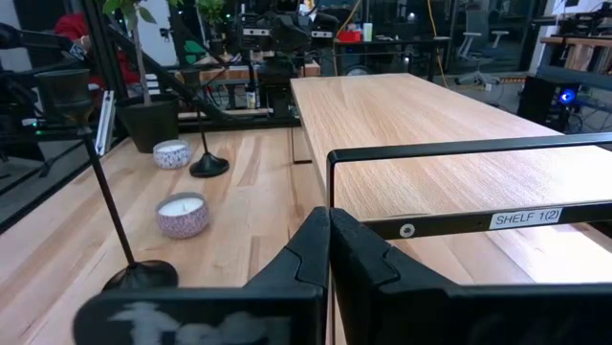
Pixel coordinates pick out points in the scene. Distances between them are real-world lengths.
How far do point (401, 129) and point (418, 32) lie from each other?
4.504m

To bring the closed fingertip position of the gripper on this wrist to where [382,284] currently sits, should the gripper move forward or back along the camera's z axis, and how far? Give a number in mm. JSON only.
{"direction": "back", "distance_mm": 50}

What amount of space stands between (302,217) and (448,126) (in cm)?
21.0

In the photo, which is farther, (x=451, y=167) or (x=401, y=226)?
(x=451, y=167)

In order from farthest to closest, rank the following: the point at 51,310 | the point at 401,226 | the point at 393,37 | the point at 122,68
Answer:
the point at 393,37 > the point at 122,68 > the point at 51,310 > the point at 401,226

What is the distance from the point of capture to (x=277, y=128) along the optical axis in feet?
2.403

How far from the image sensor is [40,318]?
27.6cm

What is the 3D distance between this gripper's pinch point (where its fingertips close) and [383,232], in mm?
44

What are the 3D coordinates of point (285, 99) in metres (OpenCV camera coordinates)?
(-0.044, -0.169, 0.728)

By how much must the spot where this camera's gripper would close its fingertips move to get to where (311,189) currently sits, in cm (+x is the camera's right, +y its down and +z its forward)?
(0.0, 0.7, 36.2)

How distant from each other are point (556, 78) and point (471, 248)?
3.432 meters

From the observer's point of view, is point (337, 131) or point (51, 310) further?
point (51, 310)

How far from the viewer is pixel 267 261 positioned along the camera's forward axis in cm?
33.5

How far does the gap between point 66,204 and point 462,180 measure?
0.519 m

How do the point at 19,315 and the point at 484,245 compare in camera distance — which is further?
the point at 484,245

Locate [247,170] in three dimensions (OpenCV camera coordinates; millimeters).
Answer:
(-98, -3, 539)

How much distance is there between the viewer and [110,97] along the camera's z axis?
668 mm

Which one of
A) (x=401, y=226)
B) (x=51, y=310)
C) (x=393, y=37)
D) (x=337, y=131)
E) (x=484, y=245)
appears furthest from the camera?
(x=393, y=37)

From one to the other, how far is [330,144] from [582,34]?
4.590 meters

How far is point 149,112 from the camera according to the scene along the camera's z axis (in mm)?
581

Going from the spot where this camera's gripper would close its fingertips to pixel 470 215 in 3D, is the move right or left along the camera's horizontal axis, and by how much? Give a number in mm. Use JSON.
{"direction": "right", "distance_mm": 68}

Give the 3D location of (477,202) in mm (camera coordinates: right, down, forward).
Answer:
(85, 15, 153)

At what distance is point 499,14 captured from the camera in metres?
4.429

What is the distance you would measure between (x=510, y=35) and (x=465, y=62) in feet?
2.179

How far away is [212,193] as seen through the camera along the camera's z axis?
1.550 feet

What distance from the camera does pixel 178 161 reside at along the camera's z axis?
550 mm

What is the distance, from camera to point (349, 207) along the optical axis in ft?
0.505
